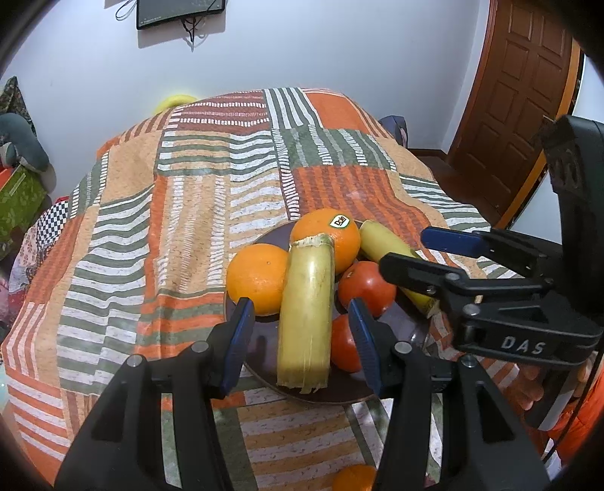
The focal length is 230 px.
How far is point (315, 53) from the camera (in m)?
0.897
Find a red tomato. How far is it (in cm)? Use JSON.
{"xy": [361, 280], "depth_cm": 17.8}
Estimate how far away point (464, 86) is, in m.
1.239
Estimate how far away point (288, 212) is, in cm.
28.3
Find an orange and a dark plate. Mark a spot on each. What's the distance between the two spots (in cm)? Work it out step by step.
Orange: at (325, 220), depth ≈ 20.1 cm
Dark plate: at (344, 387), depth ≈ 15.3 cm
Offset across the image ≈ 13.2 cm
Depth offset = 20.1 - 15.3 = 4.8 cm
Distance = sqrt(offset across the image^2 + depth offset^2) = sqrt(13.2^2 + 4.8^2) = 14.0 cm
